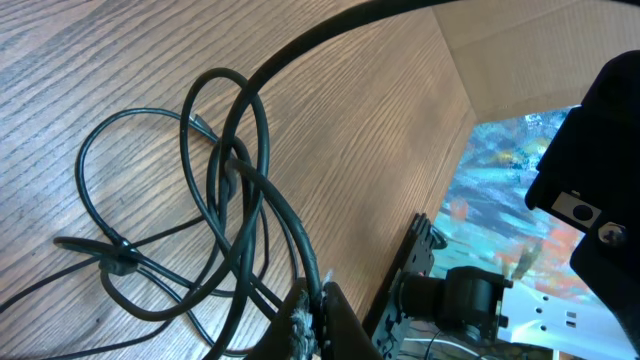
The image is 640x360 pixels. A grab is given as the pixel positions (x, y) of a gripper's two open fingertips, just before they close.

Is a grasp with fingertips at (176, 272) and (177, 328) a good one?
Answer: Yes

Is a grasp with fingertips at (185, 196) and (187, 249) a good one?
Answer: No

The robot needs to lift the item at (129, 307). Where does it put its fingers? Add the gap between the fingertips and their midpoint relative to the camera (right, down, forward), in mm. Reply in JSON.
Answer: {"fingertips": [[163, 328], [199, 279]], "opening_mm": 35, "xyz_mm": [-90, 80, 210]}

